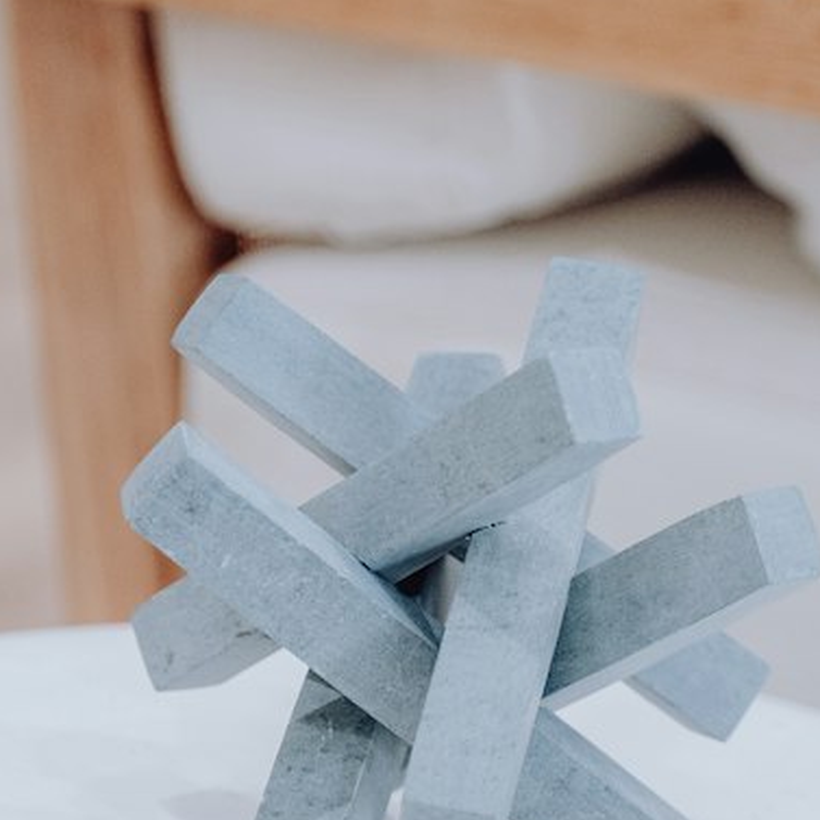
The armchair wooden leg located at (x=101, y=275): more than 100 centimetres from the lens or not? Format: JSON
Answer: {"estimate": true}
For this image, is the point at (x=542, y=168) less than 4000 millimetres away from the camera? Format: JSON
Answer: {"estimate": true}
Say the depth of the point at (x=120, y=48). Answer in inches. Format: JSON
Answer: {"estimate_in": 72.6}
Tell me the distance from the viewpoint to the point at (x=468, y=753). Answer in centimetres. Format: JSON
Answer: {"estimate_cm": 131.3}
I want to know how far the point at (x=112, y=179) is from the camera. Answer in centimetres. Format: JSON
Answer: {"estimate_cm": 186.5}
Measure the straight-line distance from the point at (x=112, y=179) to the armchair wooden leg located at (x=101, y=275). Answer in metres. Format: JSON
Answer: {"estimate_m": 0.035}
